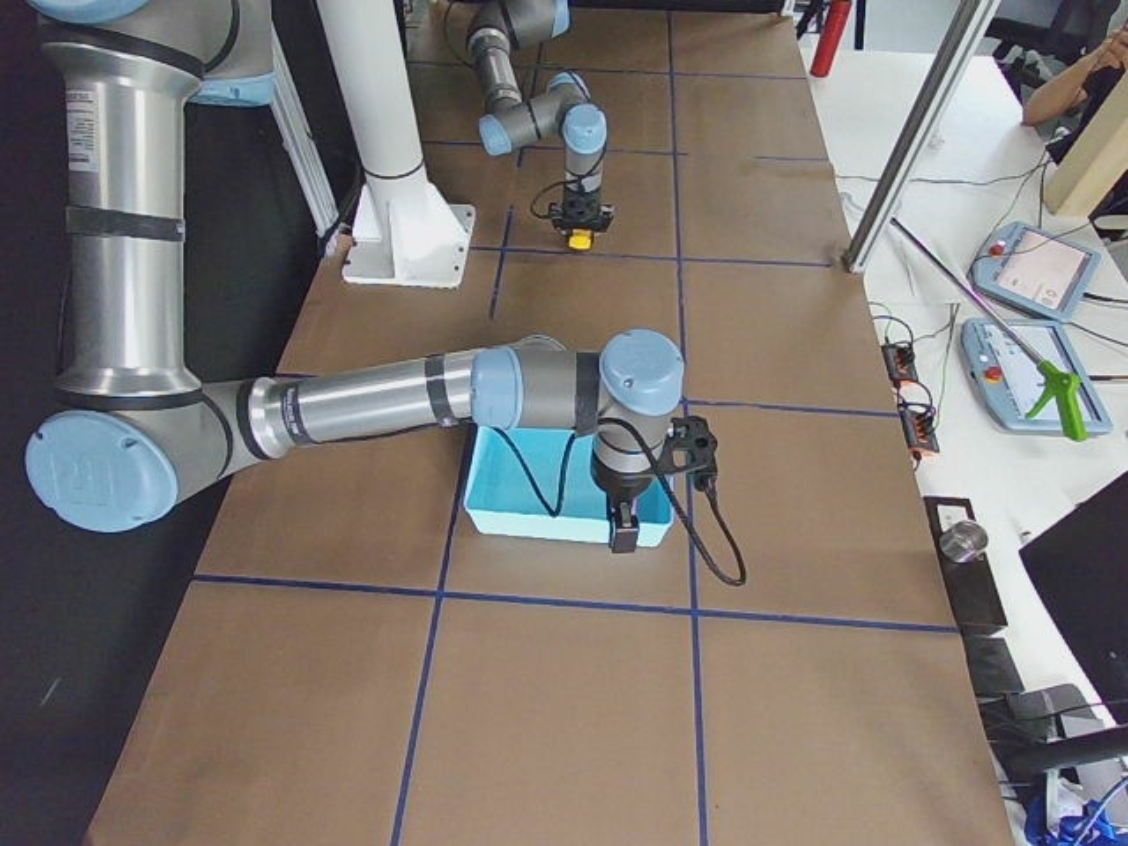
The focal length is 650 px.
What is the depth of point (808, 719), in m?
0.919
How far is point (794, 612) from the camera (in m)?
1.007
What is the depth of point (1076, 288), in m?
1.524
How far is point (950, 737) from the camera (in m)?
0.908
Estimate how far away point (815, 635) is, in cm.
98.8
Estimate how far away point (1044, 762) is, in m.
0.942
